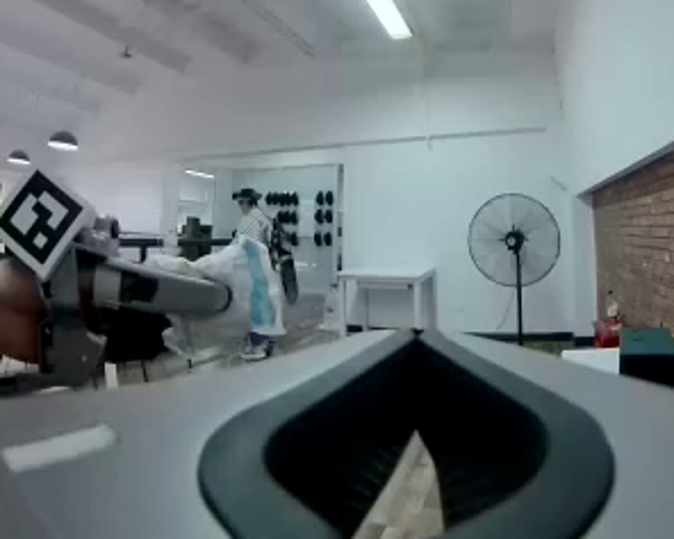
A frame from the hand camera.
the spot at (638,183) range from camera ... 140 cm
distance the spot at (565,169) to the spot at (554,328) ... 157 cm
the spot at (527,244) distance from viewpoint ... 273 cm
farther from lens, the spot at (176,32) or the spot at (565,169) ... the spot at (176,32)
